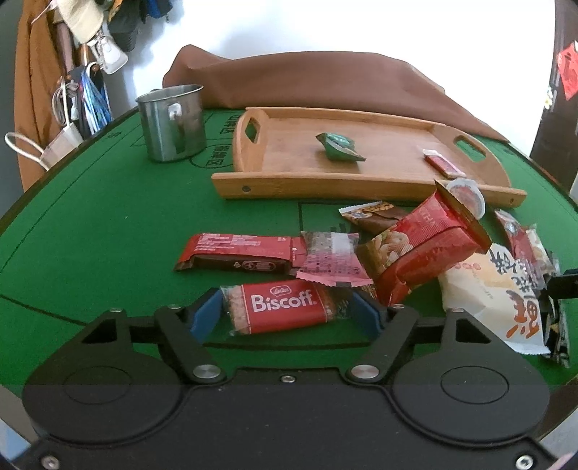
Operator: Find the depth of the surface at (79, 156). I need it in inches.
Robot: 14.7 in
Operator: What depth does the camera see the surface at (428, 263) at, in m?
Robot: 0.142 m
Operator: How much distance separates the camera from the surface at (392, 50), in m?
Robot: 0.812 m
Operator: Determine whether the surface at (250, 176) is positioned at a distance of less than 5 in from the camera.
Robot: No
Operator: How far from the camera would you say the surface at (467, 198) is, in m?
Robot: 0.211 m
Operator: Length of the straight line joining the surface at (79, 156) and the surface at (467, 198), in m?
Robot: 0.582 m
